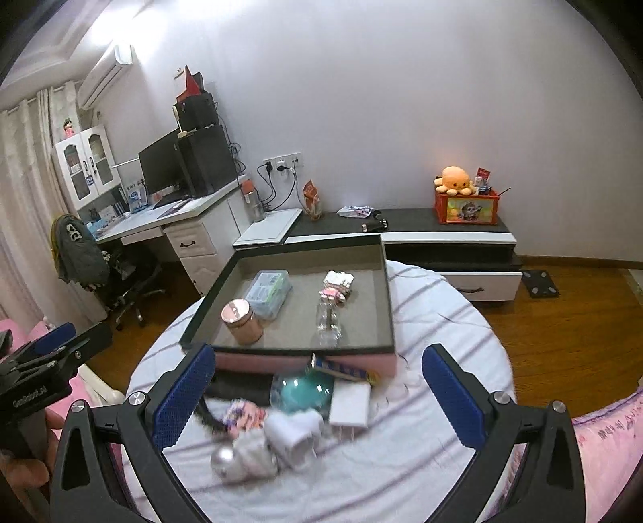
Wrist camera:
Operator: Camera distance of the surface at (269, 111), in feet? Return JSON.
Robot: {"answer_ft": 3.9}
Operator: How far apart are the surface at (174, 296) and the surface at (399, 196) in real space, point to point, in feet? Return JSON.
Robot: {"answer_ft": 6.1}
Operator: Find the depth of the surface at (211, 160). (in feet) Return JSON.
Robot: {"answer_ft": 3.9}
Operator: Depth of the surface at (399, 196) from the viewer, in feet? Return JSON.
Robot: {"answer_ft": 4.3}
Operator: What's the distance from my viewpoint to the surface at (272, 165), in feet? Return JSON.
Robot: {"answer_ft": 4.5}
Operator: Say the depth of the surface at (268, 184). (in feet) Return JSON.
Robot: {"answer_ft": 4.8}
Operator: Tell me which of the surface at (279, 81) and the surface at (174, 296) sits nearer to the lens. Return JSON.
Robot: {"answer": "surface at (279, 81)"}
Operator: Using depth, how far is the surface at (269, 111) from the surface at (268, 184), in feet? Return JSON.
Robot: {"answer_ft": 1.5}
